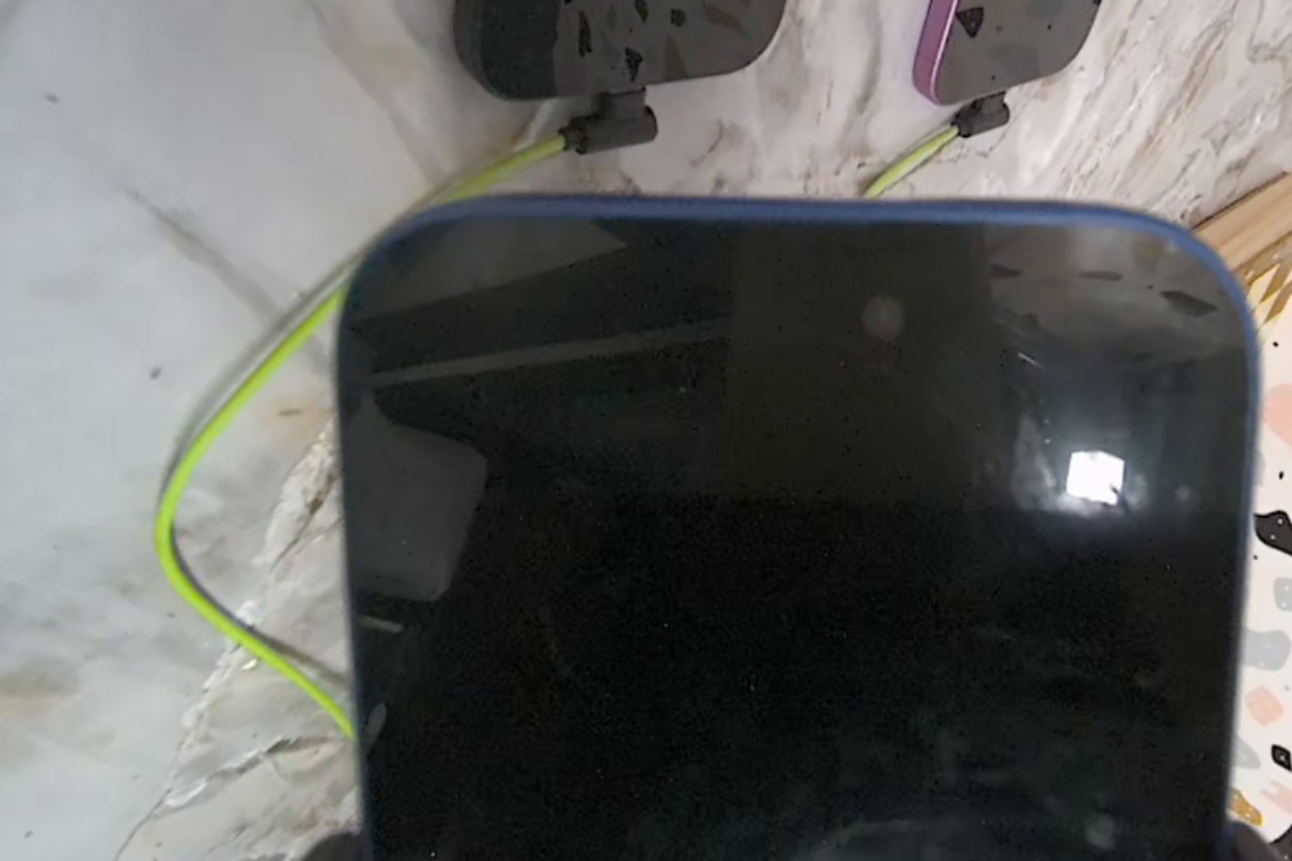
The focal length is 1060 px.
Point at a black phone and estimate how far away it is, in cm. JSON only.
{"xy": [800, 488], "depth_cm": 7.4}
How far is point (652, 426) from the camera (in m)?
0.073
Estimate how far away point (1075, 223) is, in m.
0.073
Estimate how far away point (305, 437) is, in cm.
20.7
